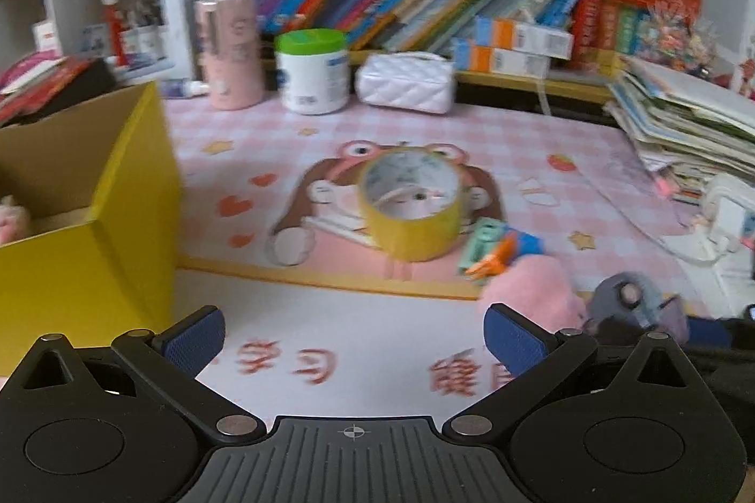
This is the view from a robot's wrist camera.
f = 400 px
To push the pink plush at (531, 292) aside, should the gripper travel along the right or left part of the frame? Return JSON. -> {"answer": "right"}
If a cursor that belongs on the pink cup at (228, 48) sat on the white quilted pouch at (405, 80) instead, which way would it be off, right or left? Return JSON. -> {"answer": "right"}
An arrow drawn on the photo from the pink cup at (228, 48) to the white quilted pouch at (405, 80) points which way horizontally, left or right? Return JSON. -> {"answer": "right"}
To crop the pink plush at (531, 292) out of the photo while keeping the white quilted pouch at (405, 80), which edge should you trim from: bottom or top? Return JSON. -> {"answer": "bottom"}
Suppose the picture is drawn on a screen starting at its bottom row. Which shows up first, the pink plush at (531, 292) or the white quilted pouch at (405, 80)? Return JSON. -> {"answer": "the pink plush"}
